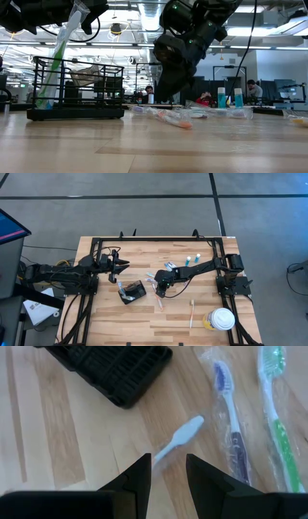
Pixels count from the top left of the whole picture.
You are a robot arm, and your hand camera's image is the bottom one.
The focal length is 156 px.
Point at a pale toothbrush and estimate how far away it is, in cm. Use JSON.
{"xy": [179, 436], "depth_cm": 13.8}
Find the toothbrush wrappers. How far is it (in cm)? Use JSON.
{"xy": [231, 418], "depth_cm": 13.6}
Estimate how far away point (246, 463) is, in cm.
12.6
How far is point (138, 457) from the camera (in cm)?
16.1
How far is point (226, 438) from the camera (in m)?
0.136
